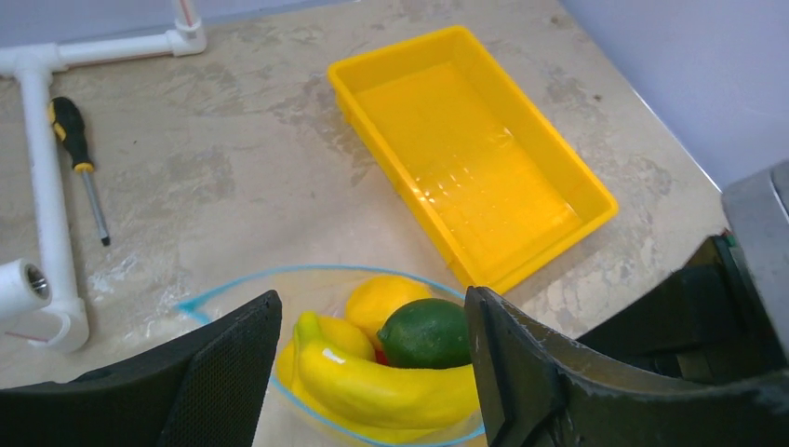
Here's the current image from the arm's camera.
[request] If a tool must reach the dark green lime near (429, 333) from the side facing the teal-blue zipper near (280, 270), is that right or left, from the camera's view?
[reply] left
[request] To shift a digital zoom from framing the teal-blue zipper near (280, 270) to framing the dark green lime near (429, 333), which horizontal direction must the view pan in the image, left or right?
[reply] right
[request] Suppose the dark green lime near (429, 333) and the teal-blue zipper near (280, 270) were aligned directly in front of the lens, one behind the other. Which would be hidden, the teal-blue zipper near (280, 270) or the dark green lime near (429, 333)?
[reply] the teal-blue zipper
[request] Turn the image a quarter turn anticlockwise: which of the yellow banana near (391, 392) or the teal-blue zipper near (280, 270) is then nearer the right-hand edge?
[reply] the yellow banana
